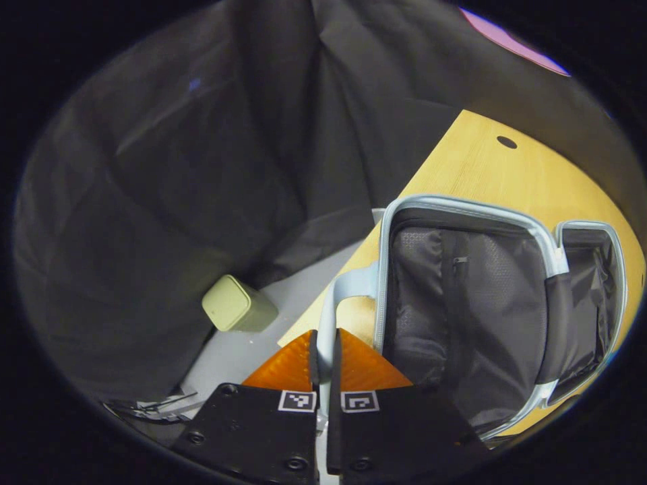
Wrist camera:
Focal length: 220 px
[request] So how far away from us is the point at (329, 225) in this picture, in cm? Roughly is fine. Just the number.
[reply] 85
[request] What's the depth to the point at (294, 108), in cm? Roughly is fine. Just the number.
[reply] 44
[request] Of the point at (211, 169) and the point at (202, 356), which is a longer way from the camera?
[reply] point at (202, 356)
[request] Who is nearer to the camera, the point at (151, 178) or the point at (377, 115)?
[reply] point at (151, 178)
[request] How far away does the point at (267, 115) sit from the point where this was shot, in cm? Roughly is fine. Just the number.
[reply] 42
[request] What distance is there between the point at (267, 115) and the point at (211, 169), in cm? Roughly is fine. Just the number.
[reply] 20
